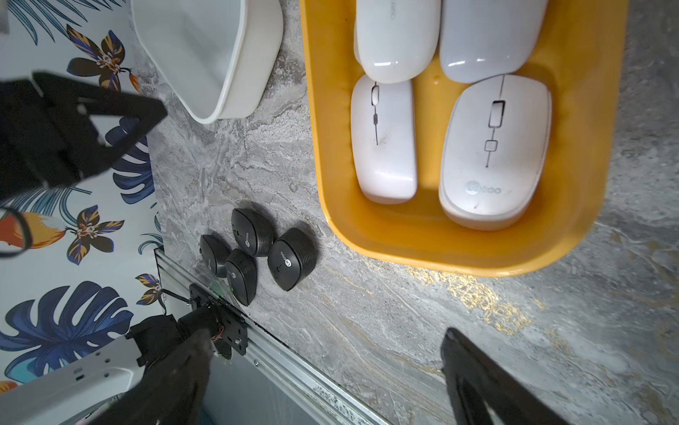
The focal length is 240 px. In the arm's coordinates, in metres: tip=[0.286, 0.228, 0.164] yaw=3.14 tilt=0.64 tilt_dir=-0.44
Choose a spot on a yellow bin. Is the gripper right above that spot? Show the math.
Yellow bin: pixel (406, 233)
Where the gripper would land: (403, 262)
Error right in the image ~ -0.009 m
Error up in the image ~ 0.010 m
Image right, in the arm's axes = (cos(yaw), sin(yaw)) = (cos(3.14), sin(3.14)) = (-1.000, 0.002)
Image up, in the arm's axes = (-sin(yaw), cos(yaw)) = (-0.002, -1.000)
Move = error right * image right + error up * image up = -0.009 * (-1.000, 0.002) + 0.010 * (-0.002, -1.000) = (0.009, -0.010) m
Goal = tip + move = (0.286, 0.228) + (0.009, -0.010) = (0.295, 0.218) m
Length of the move = sqrt(0.009**2 + (-0.010)**2) = 0.013 m
Lined up (within 0.02 m)? 0.013 < 0.02, so yes
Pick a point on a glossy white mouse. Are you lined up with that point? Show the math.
Glossy white mouse: pixel (489, 30)
Where the gripper would land: (403, 262)
Error right in the image ~ 0.034 m
Error up in the image ~ 0.143 m
Image right, in the arm's axes = (cos(yaw), sin(yaw)) = (cos(3.14), sin(3.14)) = (-1.000, 0.002)
Image up, in the arm's axes = (-sin(yaw), cos(yaw)) = (-0.002, -1.000)
Move = error right * image right + error up * image up = 0.034 * (-1.000, 0.002) + 0.143 * (-0.002, -1.000) = (-0.034, -0.143) m
Goal = tip + move = (0.286, 0.228) + (-0.034, -0.143) = (0.252, 0.085) m
Length of the move = sqrt((-0.034)**2 + (-0.143)**2) = 0.147 m
Lined up (within 0.02 m)? 0.147 >= 0.02, so no
